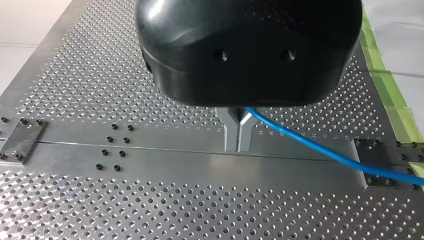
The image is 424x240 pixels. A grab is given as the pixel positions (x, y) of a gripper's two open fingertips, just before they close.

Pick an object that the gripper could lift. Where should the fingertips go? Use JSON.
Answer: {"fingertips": [[308, 159], [317, 139]]}

